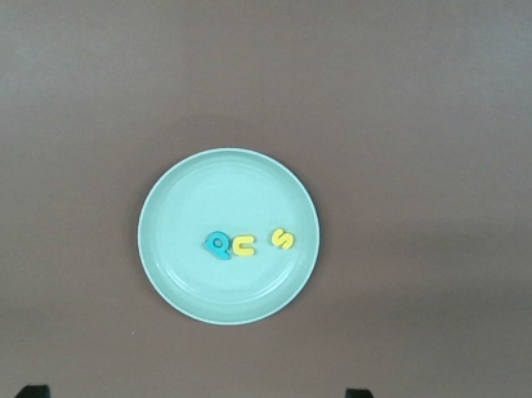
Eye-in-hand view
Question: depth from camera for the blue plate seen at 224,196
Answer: 556 millimetres.

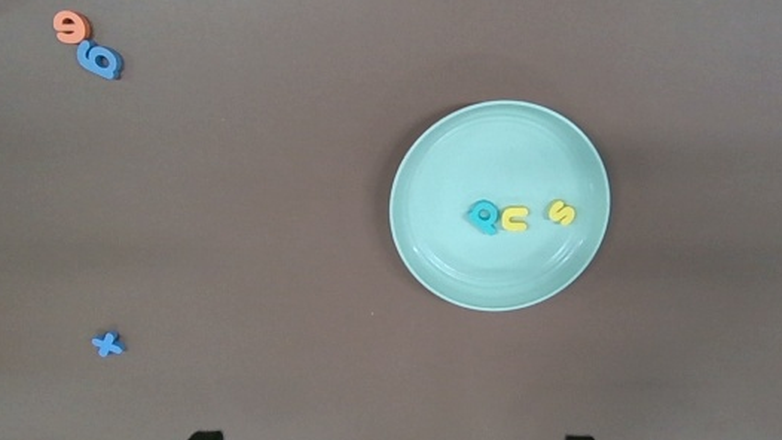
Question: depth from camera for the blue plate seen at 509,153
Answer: 518 millimetres.

